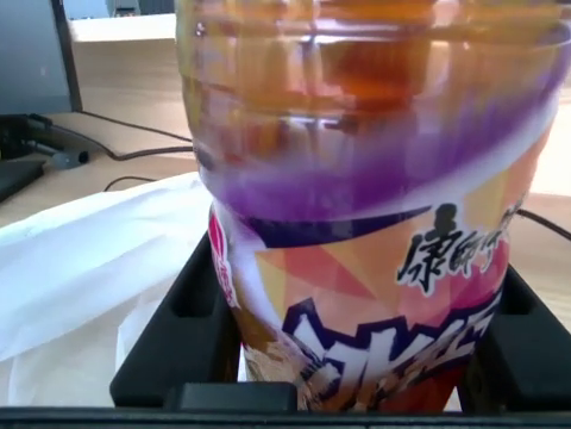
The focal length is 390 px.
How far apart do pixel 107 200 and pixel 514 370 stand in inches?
8.15

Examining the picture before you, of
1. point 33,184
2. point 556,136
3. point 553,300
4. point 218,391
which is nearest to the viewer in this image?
point 218,391

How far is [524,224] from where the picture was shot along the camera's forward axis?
0.33 meters

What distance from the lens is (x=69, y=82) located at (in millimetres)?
379

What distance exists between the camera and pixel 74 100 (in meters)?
0.38

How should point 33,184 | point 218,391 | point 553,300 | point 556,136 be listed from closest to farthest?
point 218,391 < point 553,300 < point 556,136 < point 33,184

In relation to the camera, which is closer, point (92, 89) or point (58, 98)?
point (58, 98)

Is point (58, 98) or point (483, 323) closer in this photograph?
point (483, 323)

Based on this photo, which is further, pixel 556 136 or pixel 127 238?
pixel 556 136

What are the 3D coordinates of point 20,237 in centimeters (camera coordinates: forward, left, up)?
(19.9, 13.0, -1.1)

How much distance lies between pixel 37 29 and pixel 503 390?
444 millimetres

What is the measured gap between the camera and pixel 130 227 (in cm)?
22.6

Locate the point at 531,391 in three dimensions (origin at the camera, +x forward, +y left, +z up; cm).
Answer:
(6.0, -4.0, -2.9)

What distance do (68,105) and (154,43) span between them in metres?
0.13

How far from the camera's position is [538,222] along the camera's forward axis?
33.6 cm

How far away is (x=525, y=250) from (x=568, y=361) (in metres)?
0.28

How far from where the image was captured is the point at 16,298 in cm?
20.9

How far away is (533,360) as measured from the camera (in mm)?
65

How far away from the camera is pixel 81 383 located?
0.22 meters

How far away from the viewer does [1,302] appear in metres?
0.20

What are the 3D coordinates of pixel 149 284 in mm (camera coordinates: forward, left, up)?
(240, 82, -42)
